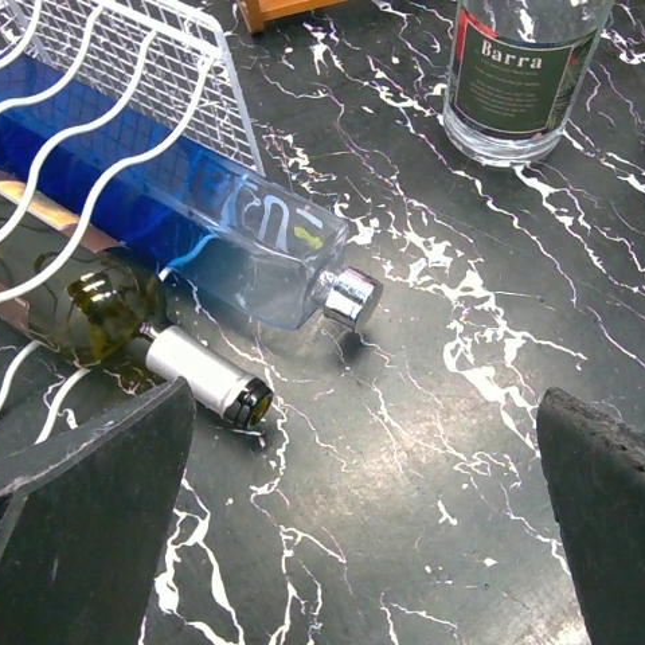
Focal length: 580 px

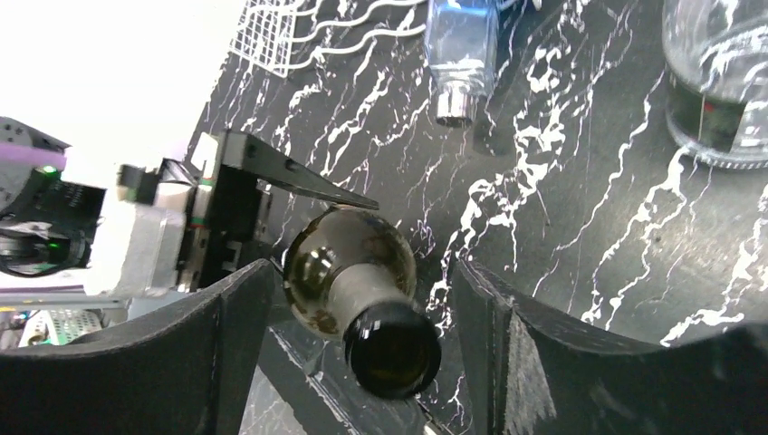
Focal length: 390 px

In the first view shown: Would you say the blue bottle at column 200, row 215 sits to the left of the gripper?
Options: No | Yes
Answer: Yes
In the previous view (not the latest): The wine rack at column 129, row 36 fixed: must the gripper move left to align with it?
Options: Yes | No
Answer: Yes
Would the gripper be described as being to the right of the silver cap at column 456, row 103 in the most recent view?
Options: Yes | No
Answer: No
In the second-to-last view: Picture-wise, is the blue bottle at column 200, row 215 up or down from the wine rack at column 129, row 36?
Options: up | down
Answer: down
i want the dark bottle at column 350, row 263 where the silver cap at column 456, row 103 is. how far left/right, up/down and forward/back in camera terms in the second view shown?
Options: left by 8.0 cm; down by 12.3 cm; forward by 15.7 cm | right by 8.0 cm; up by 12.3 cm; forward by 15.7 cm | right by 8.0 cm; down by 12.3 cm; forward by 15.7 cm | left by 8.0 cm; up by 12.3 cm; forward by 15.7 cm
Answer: right by 8.0 cm; up by 12.3 cm; forward by 15.7 cm
